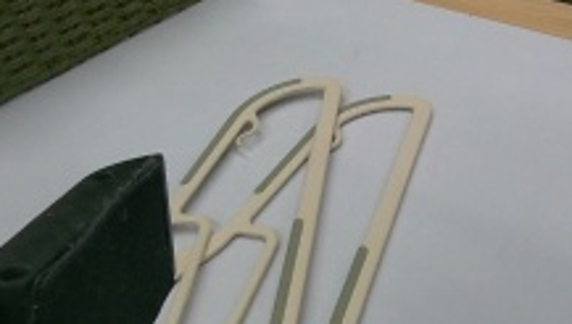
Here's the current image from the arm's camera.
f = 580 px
Tell me the distance from the viewpoint to point (164, 267). 9.7 cm.
Does point (417, 48) lie beyond 20 cm of the camera? (Y/N) Y.
What depth does the camera see point (32, 48) at? 46.6 cm.
Point (32, 48) to point (417, 48), how far? 29.7 cm.
As seen in the photo, which lies farther from the camera: point (423, 164) or point (272, 54)? Point (272, 54).
Distance from point (238, 198) to point (164, 267)? 24.4 cm.
In three-dimensional space, how far apart are point (423, 164) and point (272, 54)? 18.1 cm.
